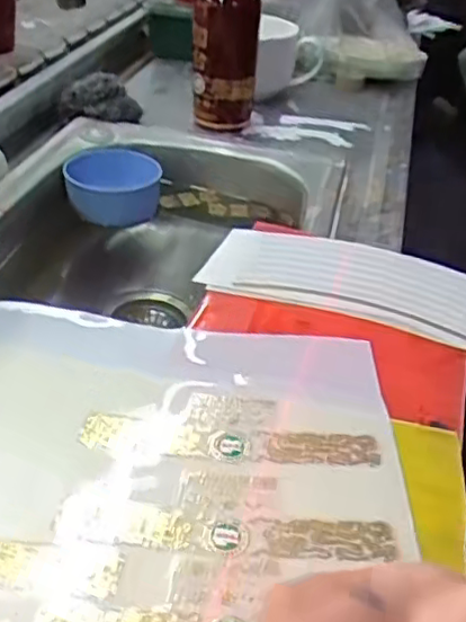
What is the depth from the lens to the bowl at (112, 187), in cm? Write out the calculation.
Edge pixels: (64, 184), (161, 184)
Real span across the view ≈ 11.4 cm
Span in pixels = 161 − 64 = 97 px
Focal length ≈ 700 px
Depth = focal length × real span ÷ span in pixels = 700 × 11.4 ÷ 97 = 82.3 cm
